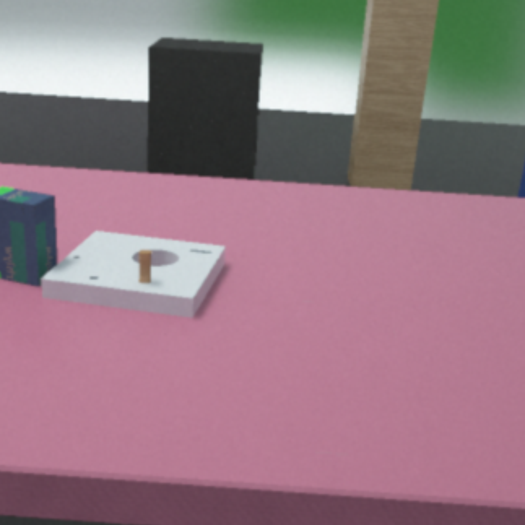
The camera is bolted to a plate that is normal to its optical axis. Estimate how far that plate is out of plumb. 21 degrees
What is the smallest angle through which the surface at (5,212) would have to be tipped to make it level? 90 degrees
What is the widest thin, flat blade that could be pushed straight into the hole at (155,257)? 3.6 cm
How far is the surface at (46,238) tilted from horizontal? 90 degrees
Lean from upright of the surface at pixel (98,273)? 89 degrees
